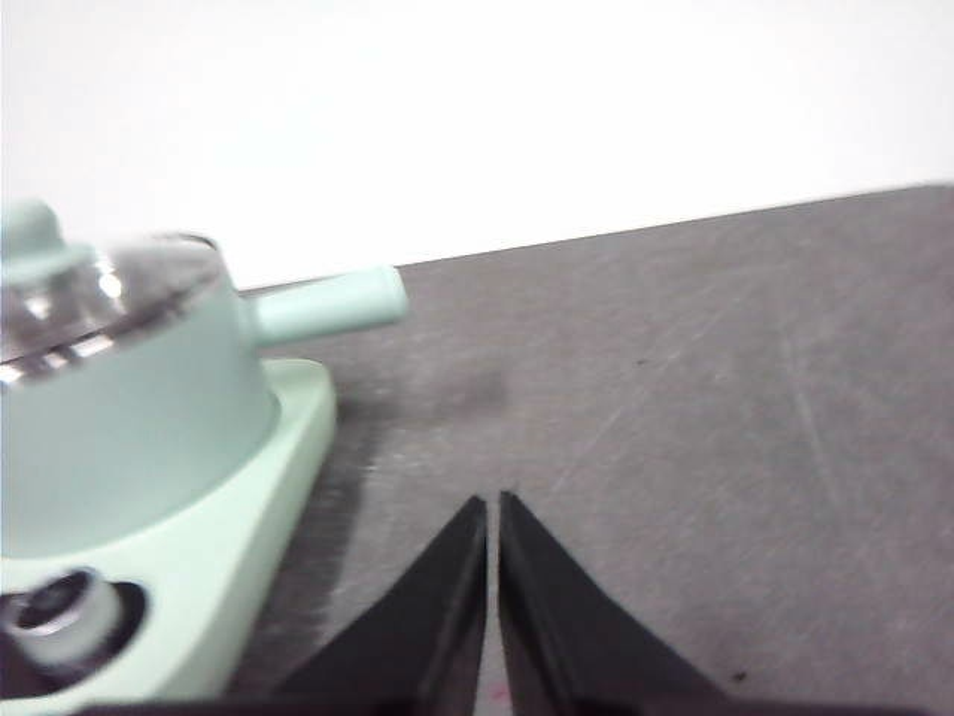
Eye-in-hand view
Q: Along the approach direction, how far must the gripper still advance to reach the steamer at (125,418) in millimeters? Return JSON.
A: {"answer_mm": 150}
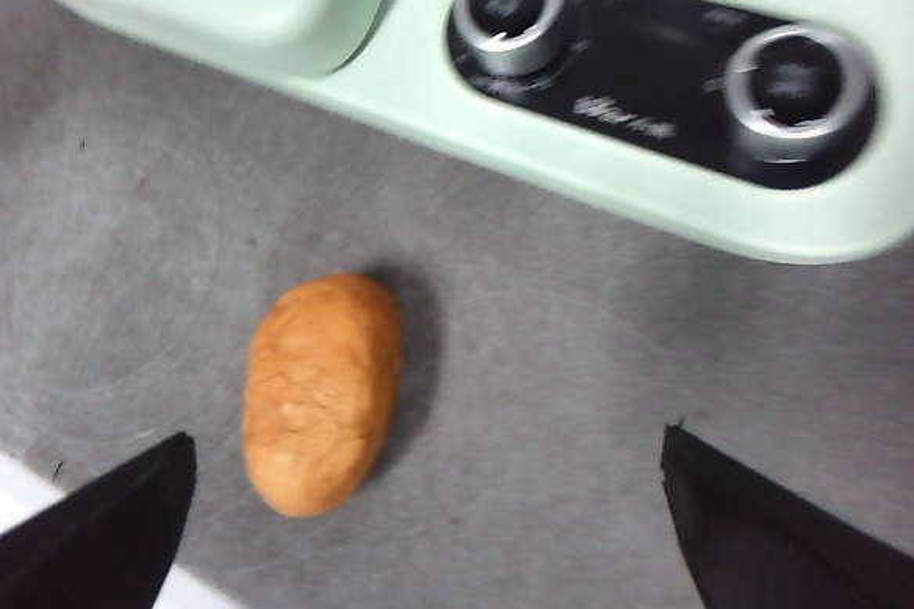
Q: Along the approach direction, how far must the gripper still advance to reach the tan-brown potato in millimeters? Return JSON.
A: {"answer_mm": 116}
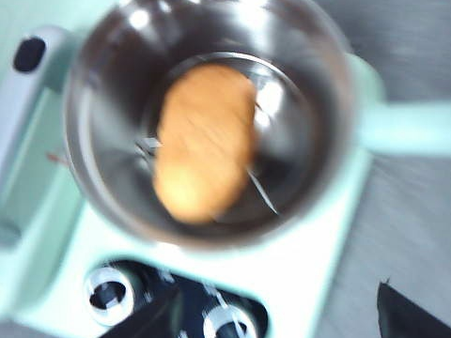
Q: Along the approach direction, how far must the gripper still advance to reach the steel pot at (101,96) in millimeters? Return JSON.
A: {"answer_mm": 124}
